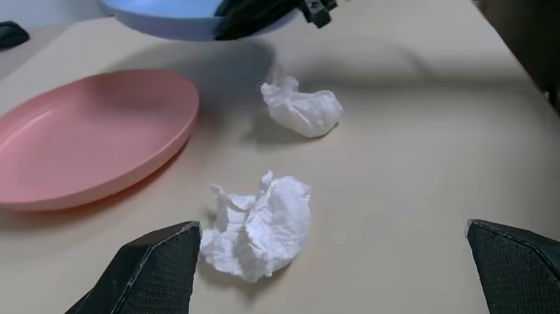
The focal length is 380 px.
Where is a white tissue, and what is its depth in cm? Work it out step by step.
Location: (258, 235)
Edge pixels: (246, 280), (267, 174)
Apparent size = sqrt((267 - 246)^2 + (280 - 174)^2) = 108 px
Real size: about 6.2 cm
Distance from the camera = focal length * real size / apparent size = 380 * 6.2 / 108 = 21.8 cm
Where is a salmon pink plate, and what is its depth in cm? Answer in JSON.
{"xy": [90, 137], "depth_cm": 34.1}
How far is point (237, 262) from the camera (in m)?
0.207
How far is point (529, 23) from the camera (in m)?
0.826
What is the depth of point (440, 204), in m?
0.231
